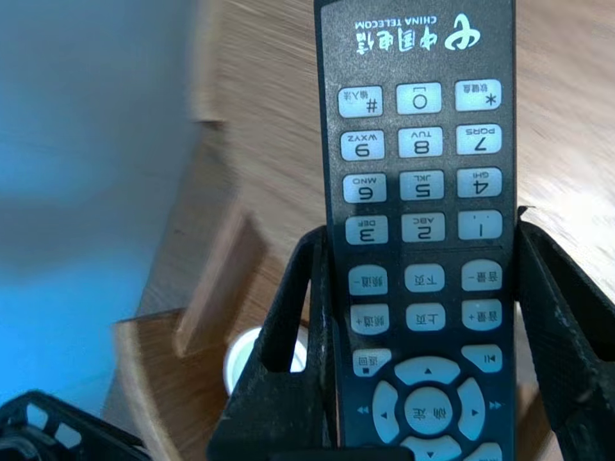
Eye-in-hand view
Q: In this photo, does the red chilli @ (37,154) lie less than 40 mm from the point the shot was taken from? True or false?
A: I don't see any red chilli in this image.
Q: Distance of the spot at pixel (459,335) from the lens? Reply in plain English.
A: The spot at pixel (459,335) sits 100 mm from the camera.
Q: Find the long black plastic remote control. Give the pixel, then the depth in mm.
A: (419,159), 97 mm
